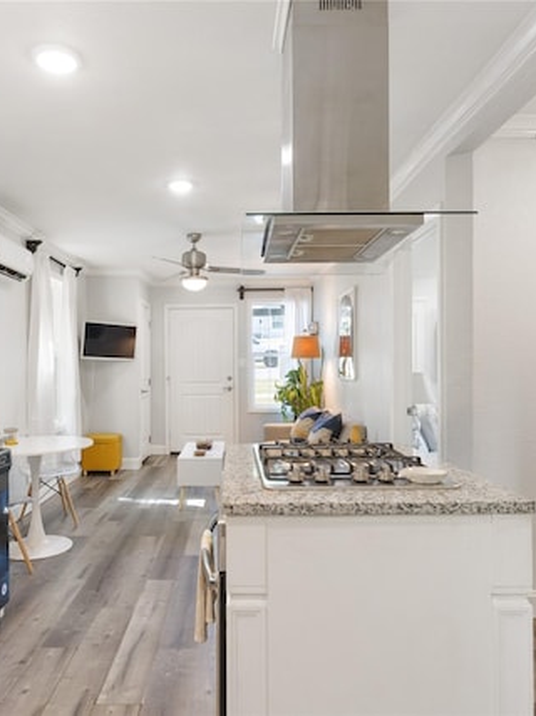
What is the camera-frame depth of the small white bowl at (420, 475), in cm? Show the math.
Edge pixels: (399, 475), (448, 475)
True size across the line of sight ≈ 15.3 cm
Apparent size = 448 - 399 = 49 px
Focal length ≈ 550 px
Depth = focal length × true size / apparent size = 550 × 15.3 / 49 = 171.7 cm
